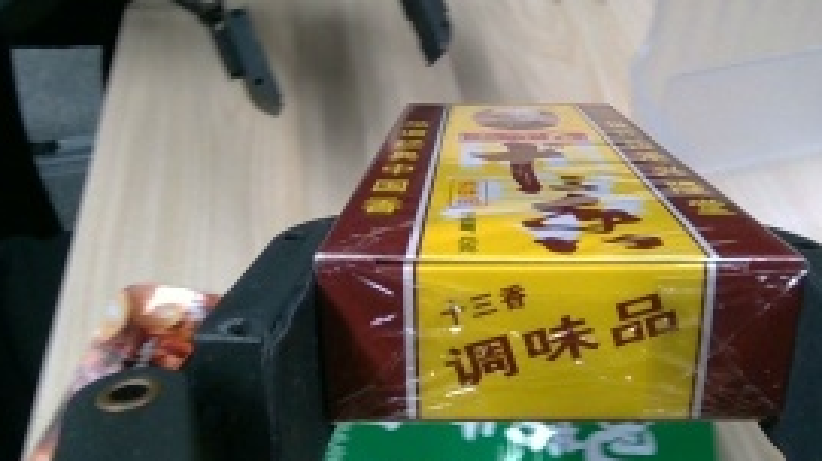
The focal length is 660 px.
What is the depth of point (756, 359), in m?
0.080
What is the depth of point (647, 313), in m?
0.077
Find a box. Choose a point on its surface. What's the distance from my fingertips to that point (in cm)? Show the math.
Where the fingertips would meet: at (527, 253), depth ≈ 11.2 cm
Box: at (553, 283), depth ≈ 7.6 cm
Ahead = object depth - fingertip depth = 7.6 - 11.2 = -3.6 cm
Right of the fingertips ≈ 0.0 cm
Down from the fingertips ≈ 0.1 cm
Straight-line distance = √(ahead² + right² + down²) = √((-3.6)² + 0.0² + 0.1²) = 3.6 cm
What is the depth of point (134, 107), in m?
0.349
